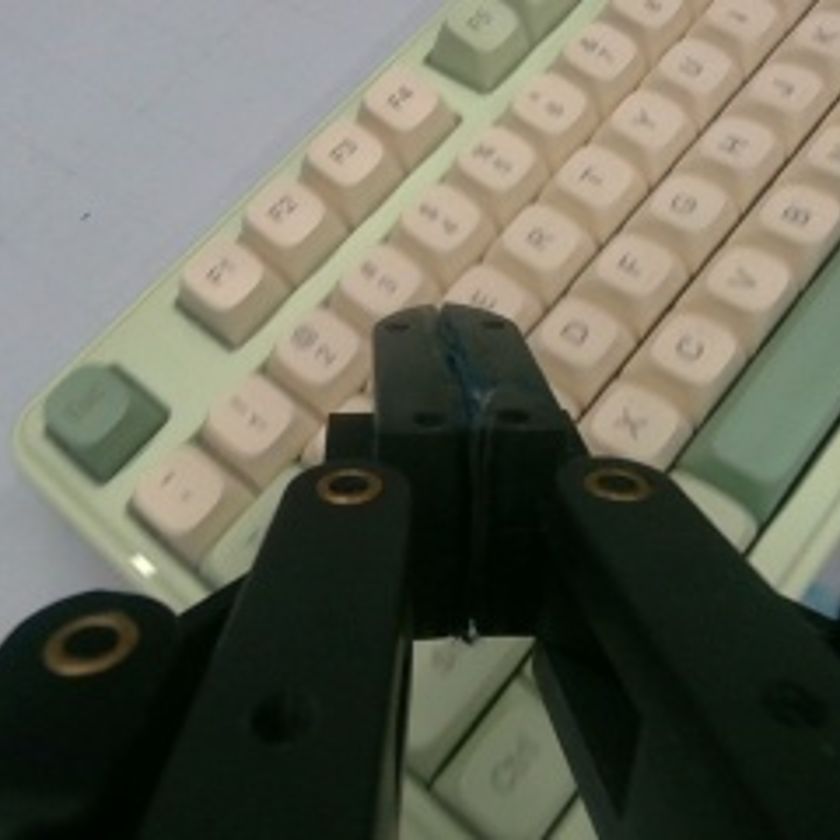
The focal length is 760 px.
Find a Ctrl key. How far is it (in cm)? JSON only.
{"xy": [103, 414], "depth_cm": 14.7}
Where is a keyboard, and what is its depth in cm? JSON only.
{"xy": [740, 187], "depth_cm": 15.7}
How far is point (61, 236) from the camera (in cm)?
22.3
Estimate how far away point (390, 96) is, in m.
0.17
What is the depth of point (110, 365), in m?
0.15
